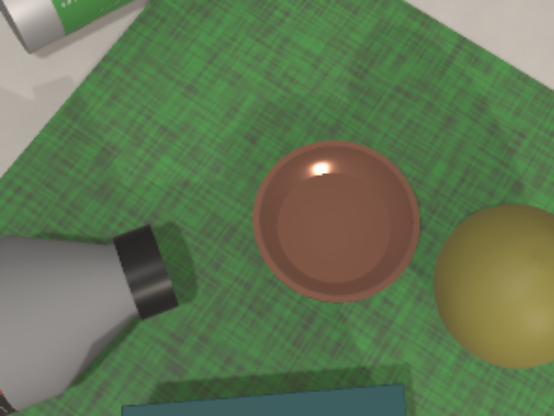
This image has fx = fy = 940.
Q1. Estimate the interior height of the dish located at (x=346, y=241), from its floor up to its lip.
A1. 0.4 inches.

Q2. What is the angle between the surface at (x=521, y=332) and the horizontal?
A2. 47°.

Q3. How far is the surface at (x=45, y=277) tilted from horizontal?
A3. 29°.

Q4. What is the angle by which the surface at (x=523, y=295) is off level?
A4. 22°.

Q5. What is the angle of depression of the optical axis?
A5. 73°.

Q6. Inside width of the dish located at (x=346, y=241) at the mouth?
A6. 2.3 inches.

